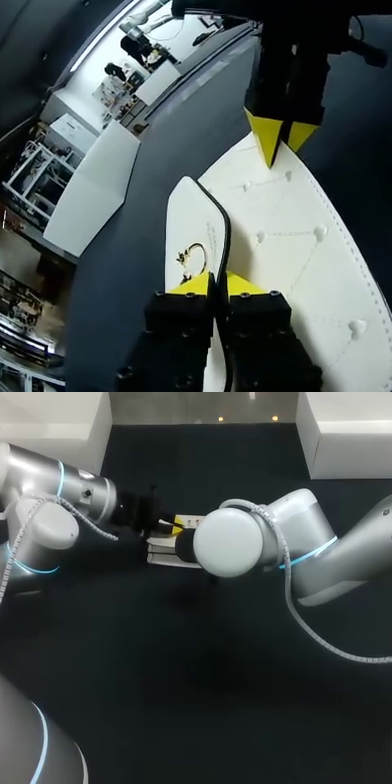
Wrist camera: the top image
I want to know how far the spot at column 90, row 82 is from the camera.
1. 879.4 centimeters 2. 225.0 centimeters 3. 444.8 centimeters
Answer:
3
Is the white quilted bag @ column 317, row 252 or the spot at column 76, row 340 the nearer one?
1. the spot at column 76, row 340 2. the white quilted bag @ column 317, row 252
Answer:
2
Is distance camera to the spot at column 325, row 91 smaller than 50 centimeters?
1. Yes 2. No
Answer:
1
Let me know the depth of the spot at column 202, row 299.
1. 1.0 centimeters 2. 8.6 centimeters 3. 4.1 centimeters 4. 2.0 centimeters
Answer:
2
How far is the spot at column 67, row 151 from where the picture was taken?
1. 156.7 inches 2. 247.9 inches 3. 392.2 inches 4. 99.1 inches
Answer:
1
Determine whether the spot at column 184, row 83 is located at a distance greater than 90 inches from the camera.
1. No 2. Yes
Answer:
1
